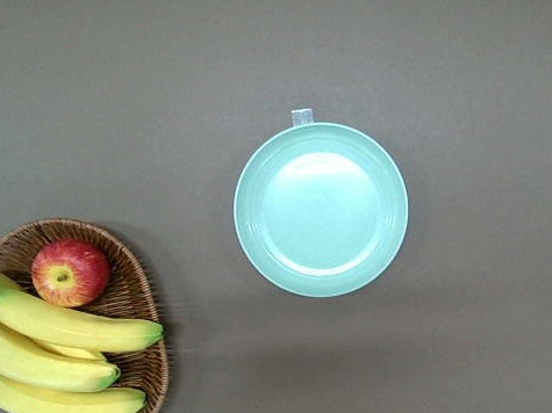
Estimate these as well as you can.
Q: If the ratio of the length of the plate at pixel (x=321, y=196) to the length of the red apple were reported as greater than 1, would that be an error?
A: No.
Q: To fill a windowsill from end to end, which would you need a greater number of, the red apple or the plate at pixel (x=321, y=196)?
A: The red apple.
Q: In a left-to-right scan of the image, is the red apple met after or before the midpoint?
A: Before.
